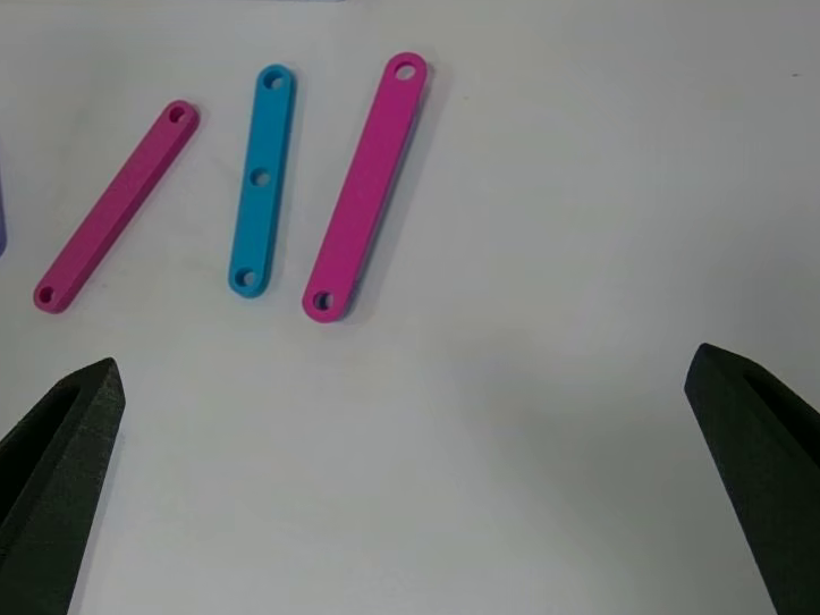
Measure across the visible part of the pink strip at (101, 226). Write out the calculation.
Physical span ≈ 12.9 cm
Opposite edges: (42, 310), (190, 105)
Span in the image = √((190 − 42)² + (310 − 105)²) = 253 px
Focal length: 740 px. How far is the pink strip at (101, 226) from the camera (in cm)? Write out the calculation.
Distance from the camera = focal length × physical span ÷ span in the image = 740 × 12.9 ÷ 253 = 37.7 cm
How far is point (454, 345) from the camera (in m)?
0.32
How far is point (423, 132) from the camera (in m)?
0.34
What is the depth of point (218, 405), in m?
0.34
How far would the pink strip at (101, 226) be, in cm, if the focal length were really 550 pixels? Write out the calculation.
Distance from the camera = focal length × physical span ÷ span in the image = 550 × 12.9 ÷ 253 = 28.0 cm
